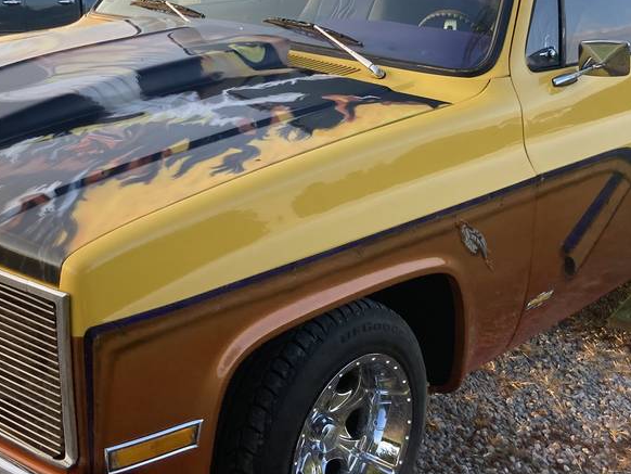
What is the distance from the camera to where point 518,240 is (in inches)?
119

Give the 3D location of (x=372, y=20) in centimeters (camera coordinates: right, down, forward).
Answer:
(20, -77, 326)

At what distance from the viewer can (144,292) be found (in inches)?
79.4

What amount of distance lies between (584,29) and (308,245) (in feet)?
5.48

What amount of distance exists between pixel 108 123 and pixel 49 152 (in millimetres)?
233

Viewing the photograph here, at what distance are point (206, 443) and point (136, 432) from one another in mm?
214

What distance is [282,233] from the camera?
2.26 meters

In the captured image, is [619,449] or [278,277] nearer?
[278,277]

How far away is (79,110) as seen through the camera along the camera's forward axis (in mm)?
2574

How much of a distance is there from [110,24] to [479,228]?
1705mm

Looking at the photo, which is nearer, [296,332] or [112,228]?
[112,228]

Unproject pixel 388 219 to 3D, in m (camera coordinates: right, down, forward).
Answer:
(0.19, -0.05, 2.52)

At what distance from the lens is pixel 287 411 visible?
7.83 ft

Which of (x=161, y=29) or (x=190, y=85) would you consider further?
(x=161, y=29)

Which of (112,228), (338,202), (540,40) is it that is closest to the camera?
(112,228)

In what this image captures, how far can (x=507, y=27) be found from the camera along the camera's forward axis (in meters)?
3.04

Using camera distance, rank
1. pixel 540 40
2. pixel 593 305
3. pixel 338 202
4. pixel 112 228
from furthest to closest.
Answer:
pixel 593 305 → pixel 540 40 → pixel 338 202 → pixel 112 228

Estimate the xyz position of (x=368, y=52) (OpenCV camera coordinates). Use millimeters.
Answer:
(179, -628, 3150)

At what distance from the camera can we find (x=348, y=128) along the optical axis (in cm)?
257

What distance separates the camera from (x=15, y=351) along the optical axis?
2066 millimetres

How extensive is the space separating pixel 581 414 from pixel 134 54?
233 cm

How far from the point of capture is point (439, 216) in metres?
2.67

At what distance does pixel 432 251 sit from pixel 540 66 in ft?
2.89
